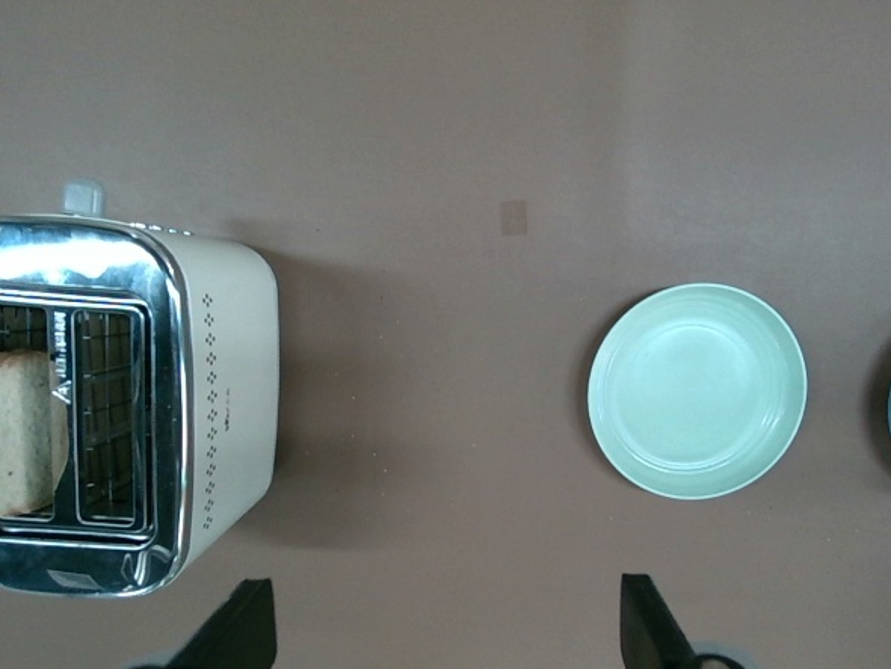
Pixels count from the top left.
Q1. Pushing the toaster leftward: does that bring it nearer the image centre?
A1. no

Q2. Which way should the toaster slide to get farther from the centre of the photo, left or right?
A2. left

